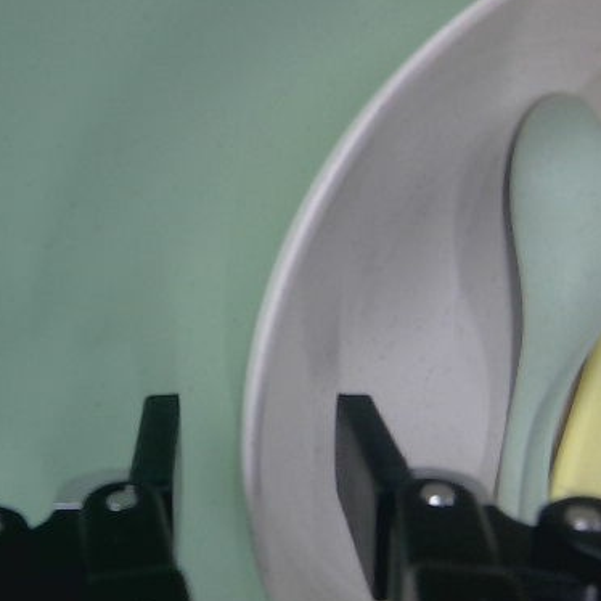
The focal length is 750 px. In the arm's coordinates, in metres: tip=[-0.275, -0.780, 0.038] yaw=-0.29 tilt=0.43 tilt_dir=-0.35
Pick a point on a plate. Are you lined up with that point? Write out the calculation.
Plate: at (392, 302)
Where the gripper would land: (261, 443)
Gap right in the image ~ 0.052 m
Gap up in the image ~ 0.017 m
Image right, in the arm's axes = (cos(yaw), sin(yaw)) = (cos(-0.29), sin(-0.29)) = (0.958, -0.286)
Image up, in the arm's axes = (-sin(yaw), cos(yaw)) = (0.286, 0.958)
Move = gap right * image right + gap up * image up = 0.052 * (0.958, -0.286) + 0.017 * (0.286, 0.958) = (0.055, 0.001) m
Target = tip + move = (-0.275, -0.780) + (0.055, 0.001) = (-0.220, -0.779) m
Length of the move = sqrt(0.055**2 + 0.001**2) = 0.055 m
Lined up (within 0.02 m)? 0.055 >= 0.02, so no
